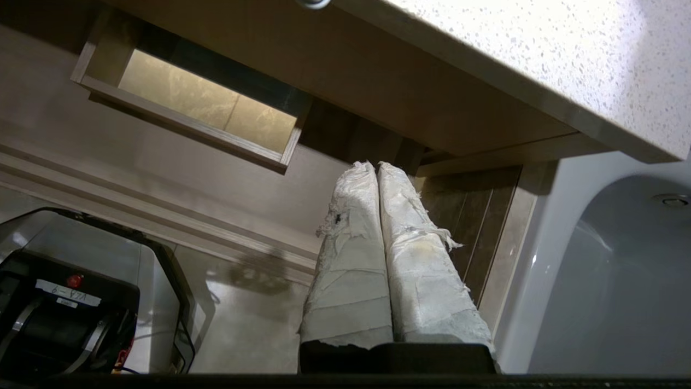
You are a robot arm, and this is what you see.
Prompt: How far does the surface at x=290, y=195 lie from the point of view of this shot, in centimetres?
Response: 81.3 cm

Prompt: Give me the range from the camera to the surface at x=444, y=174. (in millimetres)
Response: 844 mm

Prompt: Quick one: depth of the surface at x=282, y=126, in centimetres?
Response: 79.1 cm

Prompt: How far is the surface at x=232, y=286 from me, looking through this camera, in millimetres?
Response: 946 mm

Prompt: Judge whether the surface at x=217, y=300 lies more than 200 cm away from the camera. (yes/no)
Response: no

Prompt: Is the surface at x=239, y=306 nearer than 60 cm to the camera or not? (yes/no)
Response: no

